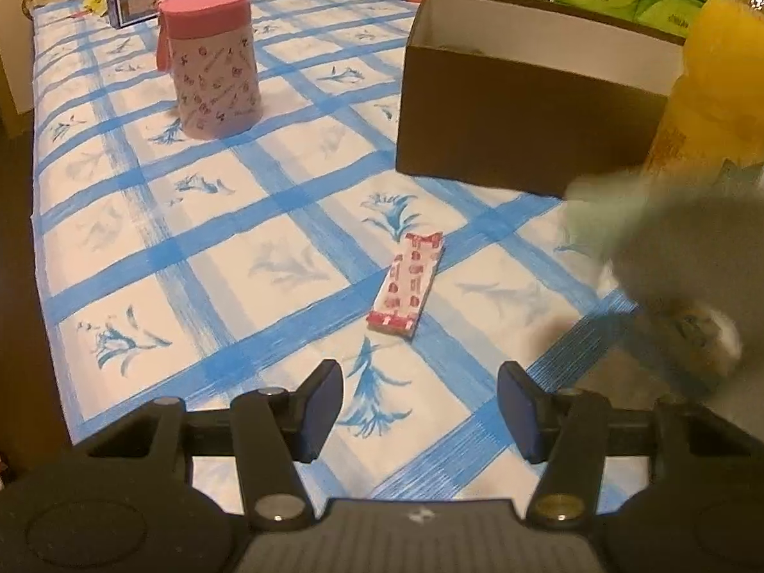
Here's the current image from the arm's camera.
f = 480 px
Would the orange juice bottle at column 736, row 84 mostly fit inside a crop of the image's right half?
Yes.

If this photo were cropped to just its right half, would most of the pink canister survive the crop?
No.

